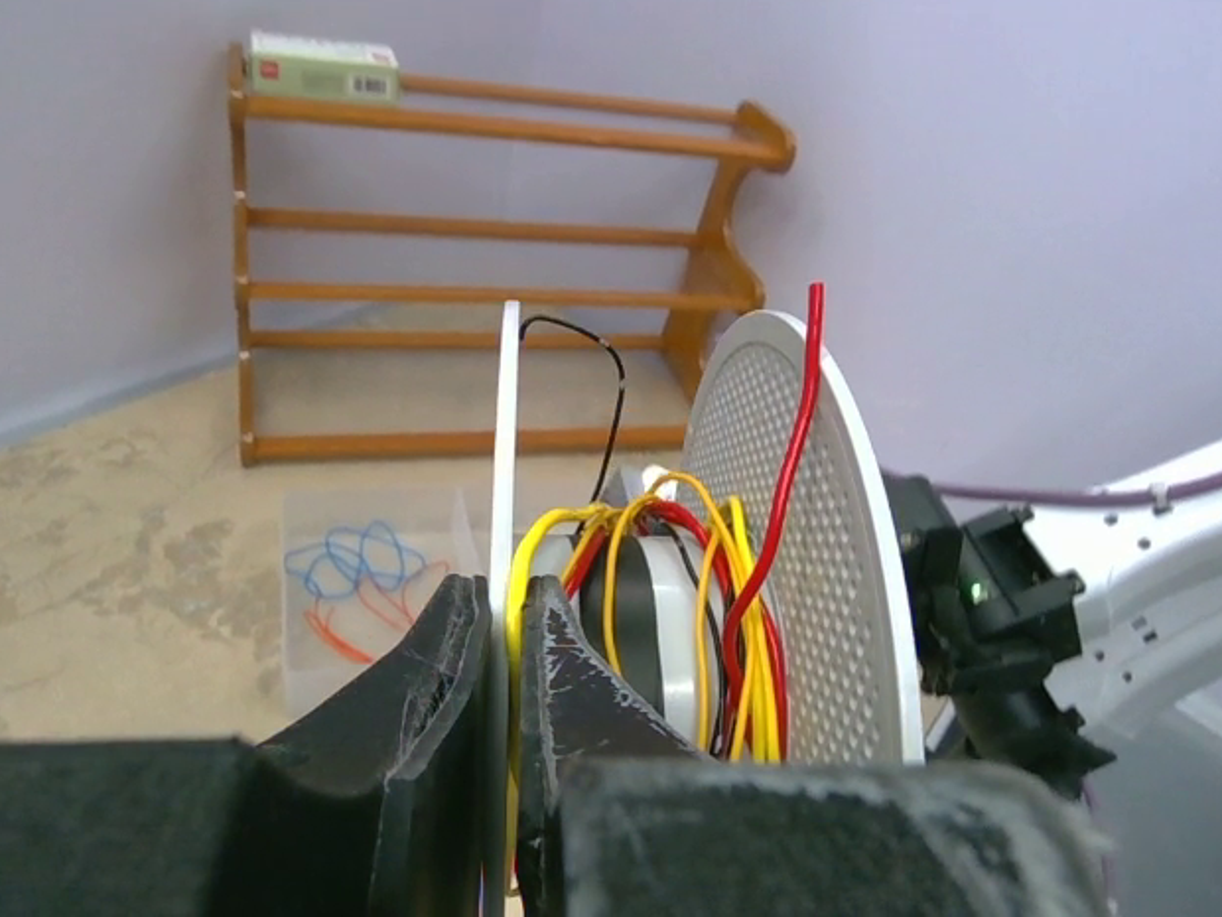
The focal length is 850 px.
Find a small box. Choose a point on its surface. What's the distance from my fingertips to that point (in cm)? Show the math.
Where the fingertips would meet: pixel (510, 595), depth ≈ 14.8 cm
Small box: pixel (300, 68), depth ≈ 63.7 cm
Forward = object depth − fingertip depth = 63.7 − 14.8 = 48.9 cm
Right of the fingertips ≈ -18.5 cm
Down from the fingertips ≈ -31.5 cm
Distance = √(forward² + right² + down²) = √(48.9² + (-18.5)² + (-31.5)²) = 61.0 cm
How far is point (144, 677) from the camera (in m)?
0.580
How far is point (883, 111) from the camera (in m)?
0.750
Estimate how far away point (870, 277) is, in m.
0.820
